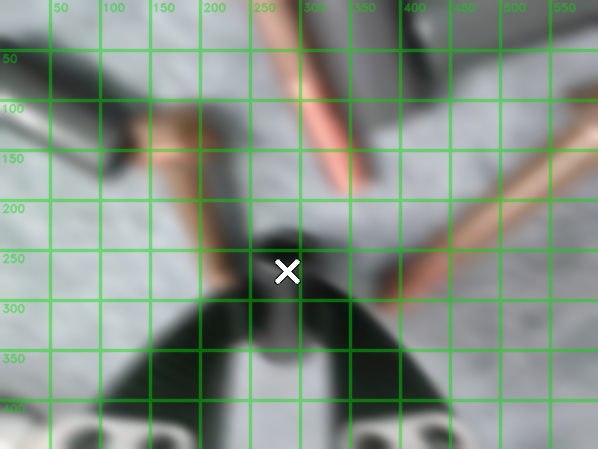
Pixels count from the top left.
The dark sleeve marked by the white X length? 4.0cm.
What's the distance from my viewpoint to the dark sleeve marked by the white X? 10.0cm.
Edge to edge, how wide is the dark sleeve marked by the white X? 1.6cm.
